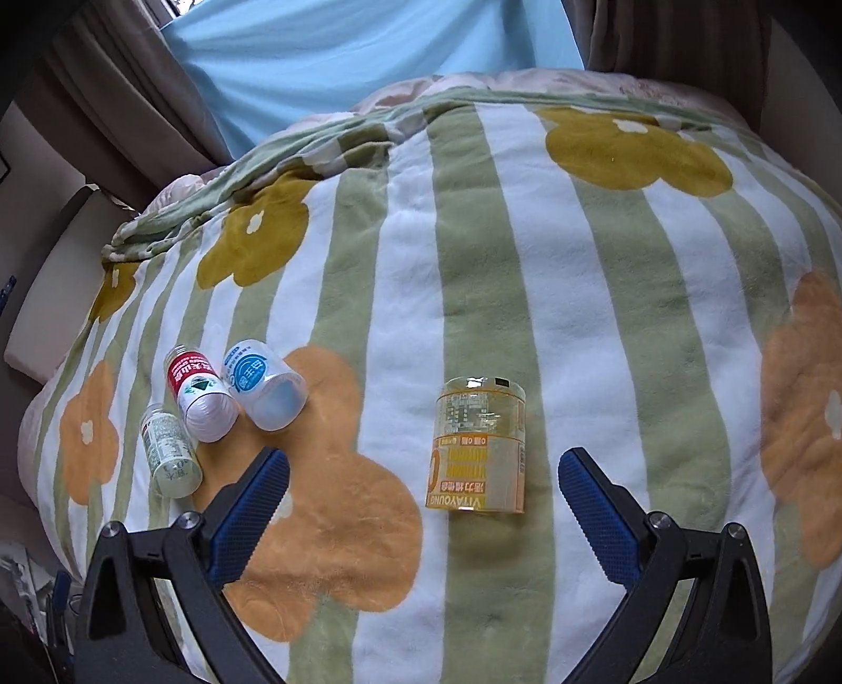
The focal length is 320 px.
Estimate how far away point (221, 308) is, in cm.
38.2
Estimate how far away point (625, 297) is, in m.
0.222
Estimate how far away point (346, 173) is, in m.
0.398
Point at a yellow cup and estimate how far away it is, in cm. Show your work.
Pixel: (480, 448)
Endpoints: (432, 443), (524, 446)
Apparent span = √((524 − 432)² + (446 − 443)²) = 92 px
Actual span ≈ 5.5 cm
Distance = focal length × actual span ÷ apparent span = 320 × 5.5 ÷ 92 = 19.1 cm
